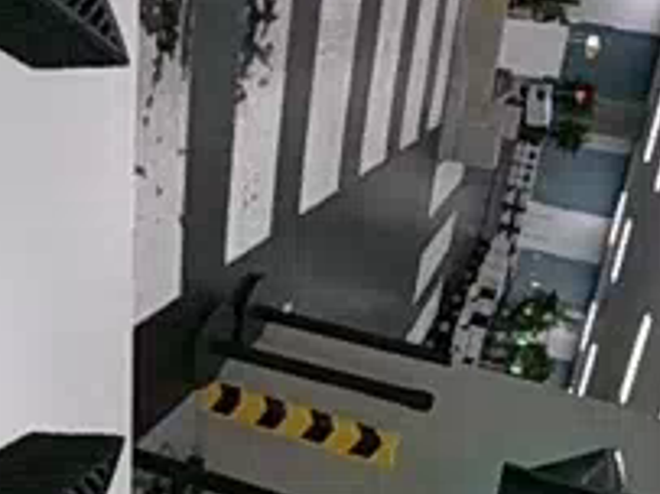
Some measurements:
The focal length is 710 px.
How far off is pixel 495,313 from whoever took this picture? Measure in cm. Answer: 1064.1 cm.
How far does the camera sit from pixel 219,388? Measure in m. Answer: The depth is 2.779 m.
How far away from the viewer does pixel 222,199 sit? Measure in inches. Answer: 102.2 in.
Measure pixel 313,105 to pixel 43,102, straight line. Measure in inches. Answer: Just about 108.8 in.
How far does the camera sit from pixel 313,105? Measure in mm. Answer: It's about 3252 mm away.
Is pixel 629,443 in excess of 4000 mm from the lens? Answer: No
